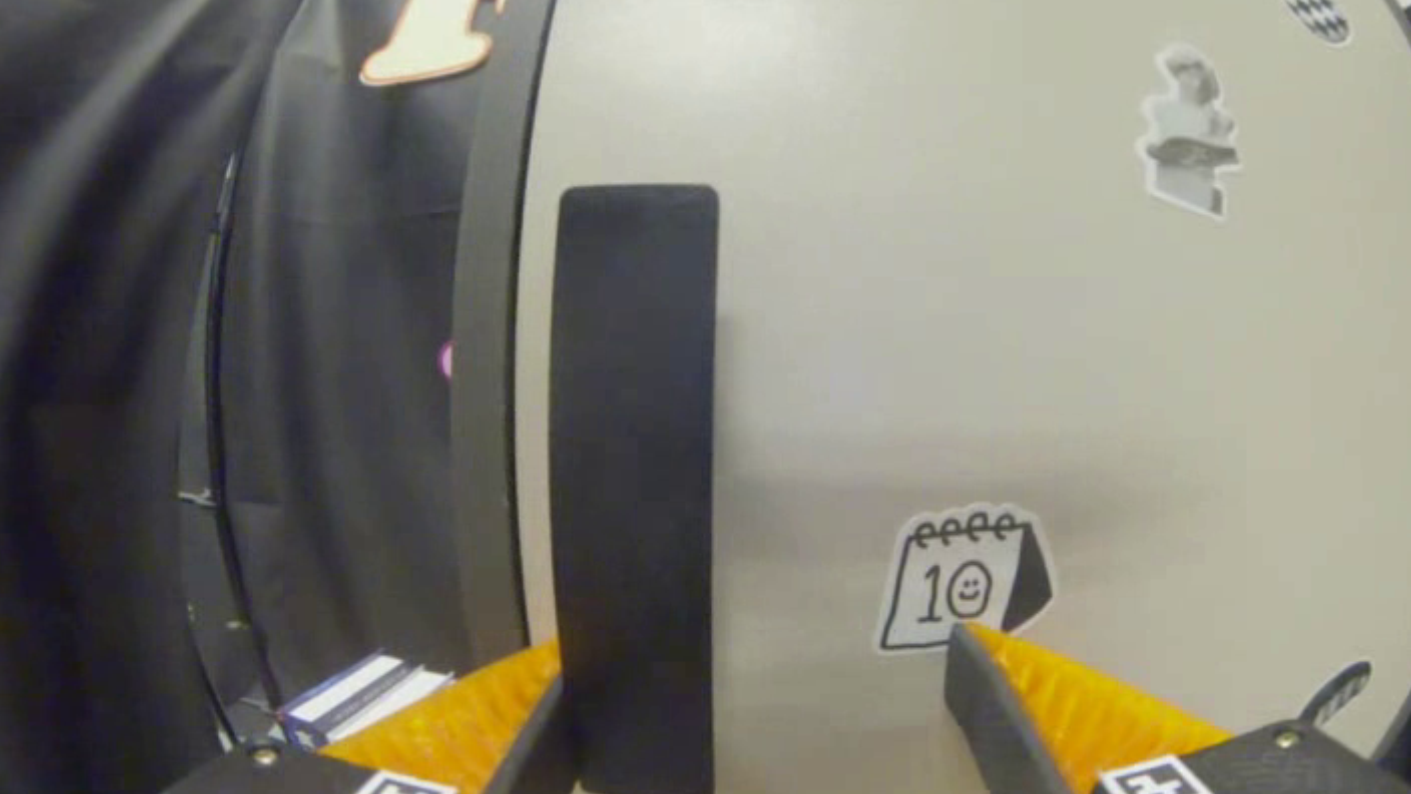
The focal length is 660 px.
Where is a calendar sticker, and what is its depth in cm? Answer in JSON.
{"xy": [963, 578], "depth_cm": 14.4}
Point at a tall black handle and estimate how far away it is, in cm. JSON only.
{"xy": [634, 478], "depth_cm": 10.9}
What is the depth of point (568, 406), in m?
0.107
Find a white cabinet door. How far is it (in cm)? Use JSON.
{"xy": [1007, 295], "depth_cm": 14.3}
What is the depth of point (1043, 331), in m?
0.143
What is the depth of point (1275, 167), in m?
0.144
